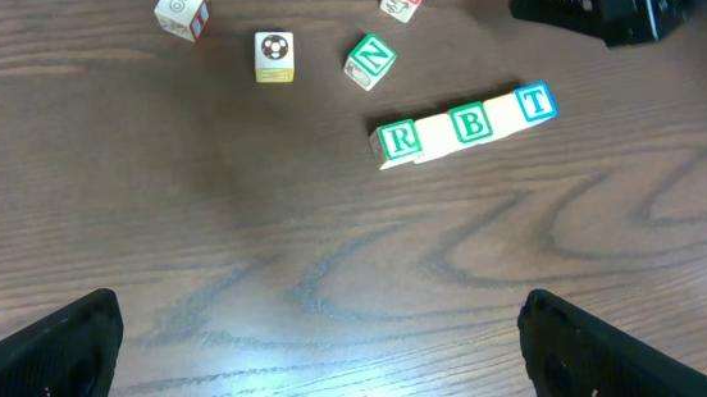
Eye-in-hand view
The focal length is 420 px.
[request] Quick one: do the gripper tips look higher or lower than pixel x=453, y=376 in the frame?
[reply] In the frame, the gripper tips appear higher than pixel x=453, y=376.
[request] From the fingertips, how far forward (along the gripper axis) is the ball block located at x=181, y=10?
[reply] About 10.7 inches.
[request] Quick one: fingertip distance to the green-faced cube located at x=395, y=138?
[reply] Distance is 9.4 inches.
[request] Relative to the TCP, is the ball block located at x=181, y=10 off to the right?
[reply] no
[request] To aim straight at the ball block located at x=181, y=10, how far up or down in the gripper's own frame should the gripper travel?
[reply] Approximately 1.5 inches up.
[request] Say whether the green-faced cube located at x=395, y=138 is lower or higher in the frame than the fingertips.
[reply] In the frame, the green-faced cube located at x=395, y=138 appears higher than the fingertips.
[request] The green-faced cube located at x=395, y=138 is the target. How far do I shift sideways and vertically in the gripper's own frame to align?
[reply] You'd move 2.4 inches right and 2.0 inches down.
